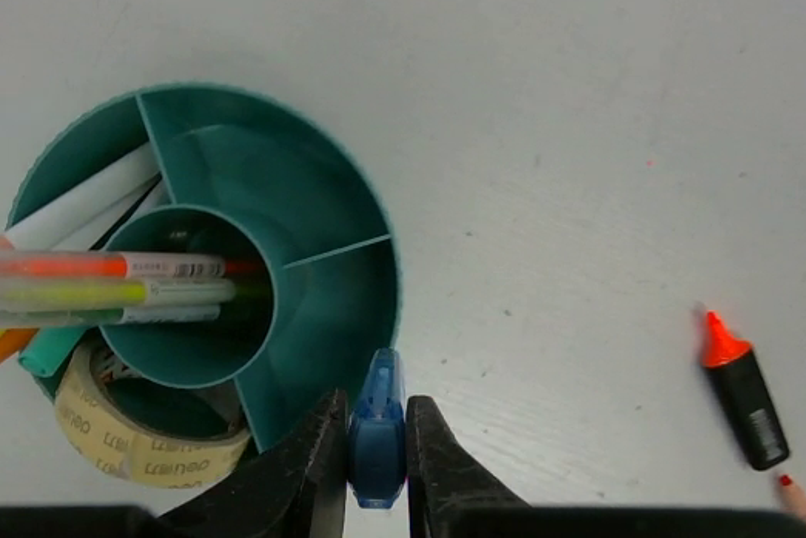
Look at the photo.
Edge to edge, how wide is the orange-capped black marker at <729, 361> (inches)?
1.0 in

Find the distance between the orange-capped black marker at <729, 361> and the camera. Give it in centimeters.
32.4 cm

